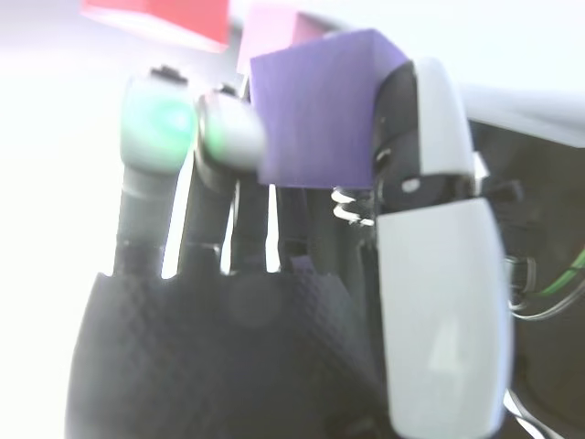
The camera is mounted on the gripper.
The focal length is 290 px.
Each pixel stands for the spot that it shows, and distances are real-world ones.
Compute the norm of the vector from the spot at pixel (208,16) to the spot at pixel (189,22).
1.4 cm
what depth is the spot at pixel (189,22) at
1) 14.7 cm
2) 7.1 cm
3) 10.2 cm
1
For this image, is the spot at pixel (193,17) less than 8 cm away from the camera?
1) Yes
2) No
2
